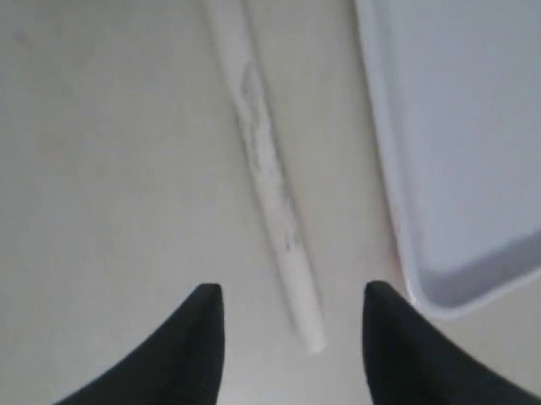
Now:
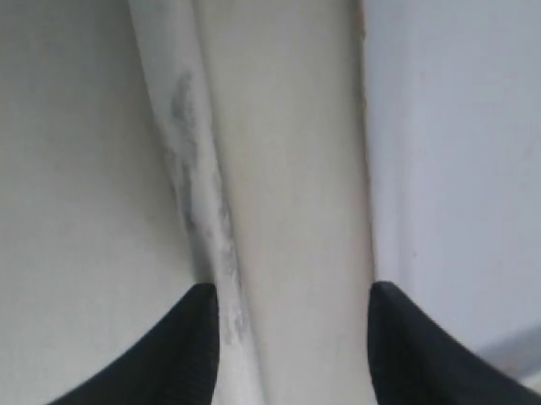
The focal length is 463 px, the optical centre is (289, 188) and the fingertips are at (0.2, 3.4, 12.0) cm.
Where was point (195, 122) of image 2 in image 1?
[255, 96]
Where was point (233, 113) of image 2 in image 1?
[278, 87]
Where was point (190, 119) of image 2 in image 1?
[252, 94]
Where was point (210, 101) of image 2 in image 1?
[263, 80]
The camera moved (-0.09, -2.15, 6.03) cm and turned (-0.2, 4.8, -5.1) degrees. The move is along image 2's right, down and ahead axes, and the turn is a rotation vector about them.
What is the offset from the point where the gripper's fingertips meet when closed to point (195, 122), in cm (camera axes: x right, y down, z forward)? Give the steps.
Match in image 1: (255, 96)
Lens distortion: small
Corrected for the turn = (255, 96) rotated by (0.2, -4.8, 5.1) degrees = (224, 89)
Disparity in y = 89 - 122 = -33 px
Pixels from centre = 89 - 188 = -99 px
Depth = (focal length × move down - pixels from centre × move ahead) / disparity = (463 × (-2.15) - (-99) × 6.03) / (-33) = (-995.45 - (-596.97)) / (-33) = -398.48 / (-33) = 12.1 cm
Right of the camera = (x - centre x) × depth / focal length = (195 - 289) × 12.1 / 463 = -2.5 cm
Down from the camera = (y - centre y) × depth / focal length = (122 - 188) × 12.1 / 463 = -1.7 cm
From the fingertips = (right, down, depth) - fingertips = (-2.5, -1.7, 12.1) - (0.2, 3.4, 12.0) = (-2.7, -5.1, 0.1) cm
If I closed now, would that point be between the fingertips? no
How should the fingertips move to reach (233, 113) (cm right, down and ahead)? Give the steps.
Match in image 1: (278, 87)
Lens distortion: small
Corrected for the turn = (278, 87) rotated by (0.2, -4.8, 5.1) degrees = (248, 83)
Disparity in y = 83 - 113 = -30 px
Pixels from centre = 83 - 188 = -105 px
Depth = (focal length × move down - pixels from centre × move ahead) / disparity = (463 × (-2.15) - (-105) × 6.03) / (-30) = (-995.45 - (-633.15)) / (-30) = -362.3 / (-30) = 12.1 cm
Right of the camera = (x - centre x) × depth / focal length = (233 - 289) × 12.1 / 463 = -1.5 cm
Down from the camera = (y - centre y) × depth / focal length = (113 - 188) × 12.1 / 463 = -2.0 cm
From the fingertips = (right, down, depth) - fingertips = (-1.5, -2.0, 12.1) - (0.2, 3.4, 12.0) = (-1.7, -5.4, 0.1) cm
If I closed now, would that point be between the fingertips? no
